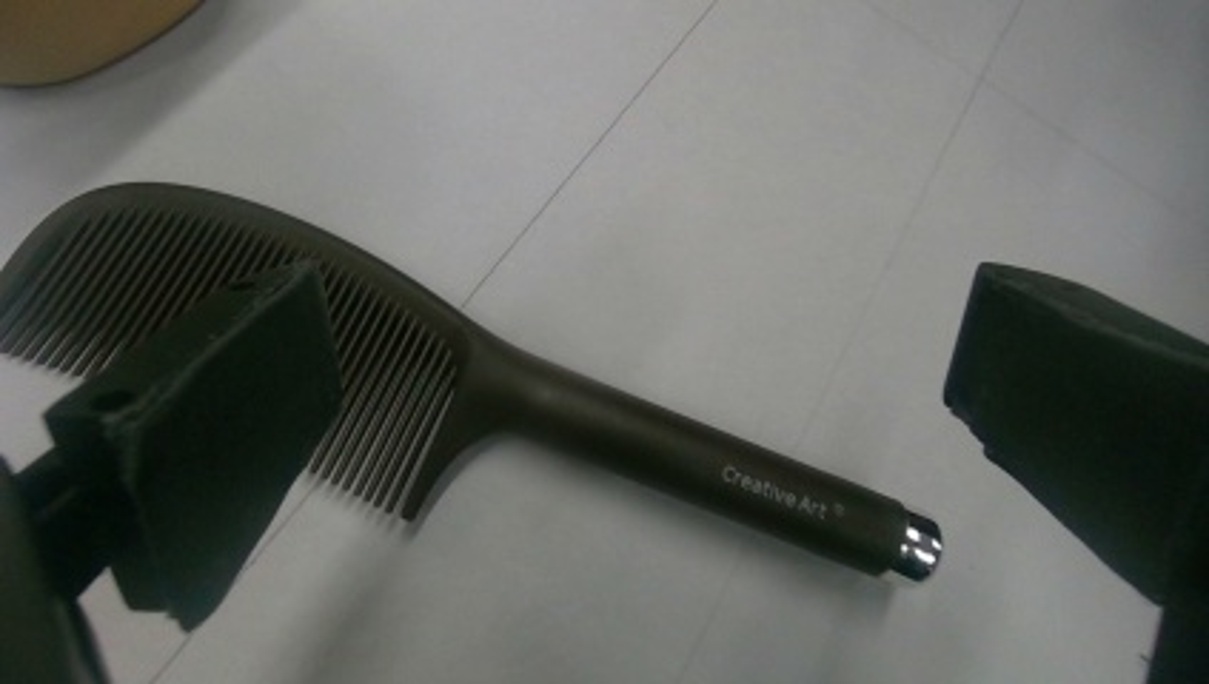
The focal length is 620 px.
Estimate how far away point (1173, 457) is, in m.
0.060
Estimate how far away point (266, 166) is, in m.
0.157
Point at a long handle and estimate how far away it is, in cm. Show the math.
Location: (668, 451)
Endpoints: (524, 394), (937, 559)
Size in pixels = √((937 - 524)² + (559 - 394)²) = 445 px
True size ≈ 9.9 cm
Depth = focal length · true size / size in pixels = 620 · 9.9 / 445 = 13.8 cm
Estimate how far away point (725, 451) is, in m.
0.138
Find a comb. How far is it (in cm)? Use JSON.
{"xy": [143, 243], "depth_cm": 14.3}
